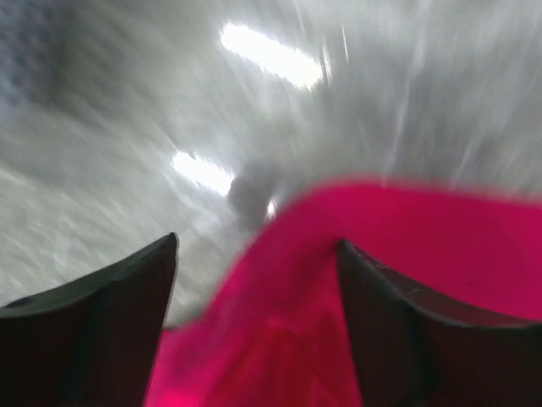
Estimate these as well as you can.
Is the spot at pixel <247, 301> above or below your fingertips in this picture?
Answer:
below
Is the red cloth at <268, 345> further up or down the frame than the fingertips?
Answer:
down
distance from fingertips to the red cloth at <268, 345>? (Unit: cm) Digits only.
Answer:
7.5
